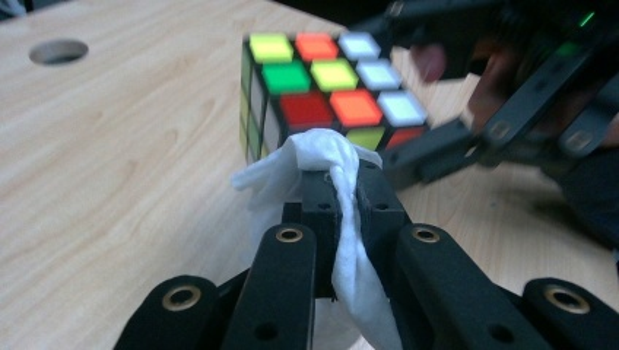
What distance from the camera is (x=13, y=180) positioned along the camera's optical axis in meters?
0.215

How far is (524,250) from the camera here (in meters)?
0.230

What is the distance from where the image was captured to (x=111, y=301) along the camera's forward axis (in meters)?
0.174

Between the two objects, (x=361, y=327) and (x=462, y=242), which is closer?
(x=361, y=327)

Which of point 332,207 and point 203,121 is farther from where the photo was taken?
point 203,121

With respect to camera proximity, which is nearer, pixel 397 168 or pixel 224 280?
pixel 397 168

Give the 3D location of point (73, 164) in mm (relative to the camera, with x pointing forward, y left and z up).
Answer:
(229, 172, 8)

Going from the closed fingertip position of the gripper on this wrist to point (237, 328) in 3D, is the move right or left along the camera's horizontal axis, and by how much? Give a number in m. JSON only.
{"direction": "left", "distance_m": 0.021}

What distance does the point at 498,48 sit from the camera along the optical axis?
0.562 feet

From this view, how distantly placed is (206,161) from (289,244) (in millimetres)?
194

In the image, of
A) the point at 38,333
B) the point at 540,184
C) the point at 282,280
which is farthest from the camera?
the point at 540,184

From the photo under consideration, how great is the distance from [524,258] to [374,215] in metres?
0.208

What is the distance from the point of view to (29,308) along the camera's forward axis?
0.167 m

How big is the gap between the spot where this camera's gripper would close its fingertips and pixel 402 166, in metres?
0.039

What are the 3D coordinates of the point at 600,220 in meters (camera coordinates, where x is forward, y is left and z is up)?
(0.223, -0.206, -0.032)

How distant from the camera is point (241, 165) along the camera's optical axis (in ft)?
0.813

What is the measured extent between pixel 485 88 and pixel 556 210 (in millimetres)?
151

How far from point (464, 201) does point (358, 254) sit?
20.5 centimetres

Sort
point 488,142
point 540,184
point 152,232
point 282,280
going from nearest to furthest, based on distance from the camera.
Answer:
point 282,280 → point 488,142 → point 152,232 → point 540,184

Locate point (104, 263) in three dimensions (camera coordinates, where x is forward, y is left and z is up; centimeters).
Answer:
(18.7, 12.2, -5.2)

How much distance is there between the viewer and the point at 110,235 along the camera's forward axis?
0.650 feet

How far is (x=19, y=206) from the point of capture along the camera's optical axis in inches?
7.99

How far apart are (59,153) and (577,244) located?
0.396m

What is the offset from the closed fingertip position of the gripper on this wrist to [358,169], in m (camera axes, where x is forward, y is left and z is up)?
(-0.014, -0.006, 0.009)

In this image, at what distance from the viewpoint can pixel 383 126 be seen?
13.7 cm

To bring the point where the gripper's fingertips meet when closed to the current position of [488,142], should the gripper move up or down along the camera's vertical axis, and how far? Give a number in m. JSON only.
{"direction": "up", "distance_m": 0.022}

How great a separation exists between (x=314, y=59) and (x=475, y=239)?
0.569 ft
